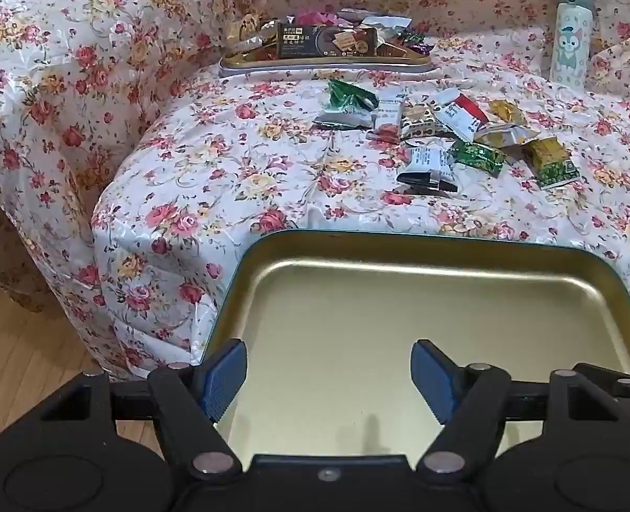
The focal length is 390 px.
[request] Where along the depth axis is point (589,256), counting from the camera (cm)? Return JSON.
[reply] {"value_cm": 28}
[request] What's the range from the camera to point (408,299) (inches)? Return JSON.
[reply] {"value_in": 12}
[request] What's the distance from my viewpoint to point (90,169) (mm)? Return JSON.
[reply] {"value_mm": 408}
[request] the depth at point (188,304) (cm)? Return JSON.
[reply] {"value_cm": 35}
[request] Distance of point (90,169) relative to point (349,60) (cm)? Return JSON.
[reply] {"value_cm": 37}
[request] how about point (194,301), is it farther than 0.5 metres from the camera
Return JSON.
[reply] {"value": false}
